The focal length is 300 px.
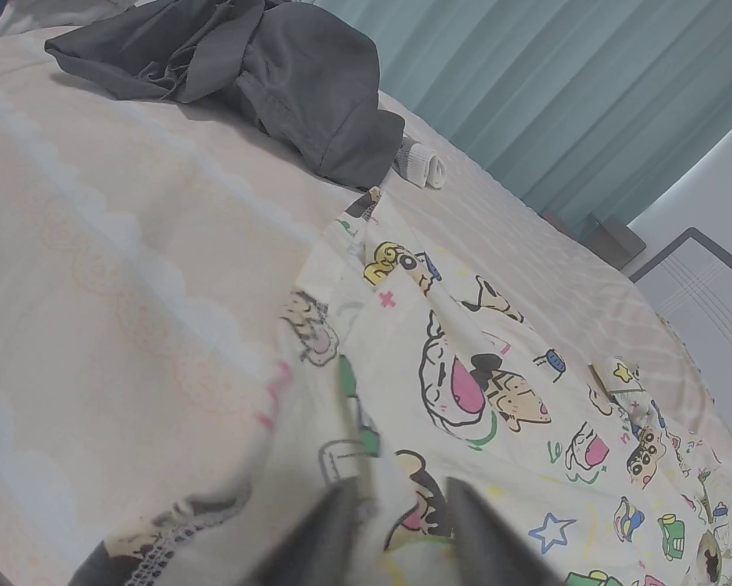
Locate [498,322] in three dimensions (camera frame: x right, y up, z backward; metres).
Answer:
(0.088, -0.018, -0.188)

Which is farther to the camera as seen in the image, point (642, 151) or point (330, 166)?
point (642, 151)

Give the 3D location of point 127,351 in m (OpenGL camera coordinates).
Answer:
(-0.074, -0.016, -0.080)

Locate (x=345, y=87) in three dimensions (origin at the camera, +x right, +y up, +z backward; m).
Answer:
(-0.020, 0.165, -0.221)

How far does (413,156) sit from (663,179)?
5.250ft

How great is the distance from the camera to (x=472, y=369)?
0.149m

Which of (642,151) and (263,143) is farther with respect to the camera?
(642,151)

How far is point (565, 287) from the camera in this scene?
460 millimetres

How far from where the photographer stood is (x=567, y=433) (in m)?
0.152

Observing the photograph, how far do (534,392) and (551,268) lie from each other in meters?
0.435

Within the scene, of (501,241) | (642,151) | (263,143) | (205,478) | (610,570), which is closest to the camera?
(205,478)

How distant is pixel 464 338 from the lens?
0.522ft

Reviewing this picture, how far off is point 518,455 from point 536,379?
6.4cm

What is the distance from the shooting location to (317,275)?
0.139m

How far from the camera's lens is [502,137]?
113.3 centimetres

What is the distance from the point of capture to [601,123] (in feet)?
3.213

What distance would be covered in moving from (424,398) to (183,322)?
95mm

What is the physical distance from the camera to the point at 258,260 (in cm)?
13.4

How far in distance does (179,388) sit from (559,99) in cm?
147.2

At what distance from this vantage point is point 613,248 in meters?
1.067

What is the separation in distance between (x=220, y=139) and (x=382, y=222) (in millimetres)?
131

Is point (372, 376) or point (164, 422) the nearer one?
point (164, 422)

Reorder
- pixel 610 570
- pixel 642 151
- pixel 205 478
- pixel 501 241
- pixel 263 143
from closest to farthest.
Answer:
pixel 205 478 < pixel 610 570 < pixel 263 143 < pixel 501 241 < pixel 642 151
